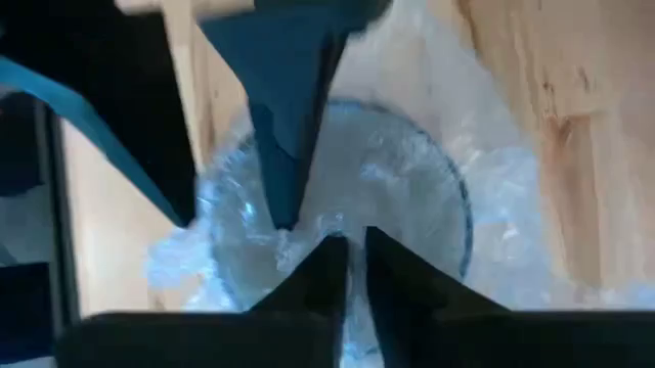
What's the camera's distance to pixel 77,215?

21.6 cm

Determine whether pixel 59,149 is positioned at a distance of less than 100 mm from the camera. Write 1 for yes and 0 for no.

0

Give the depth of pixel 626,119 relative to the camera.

19.0 cm

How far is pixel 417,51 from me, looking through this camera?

20.9 cm

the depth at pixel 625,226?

18.9 cm

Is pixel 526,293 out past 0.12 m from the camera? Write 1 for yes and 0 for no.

1

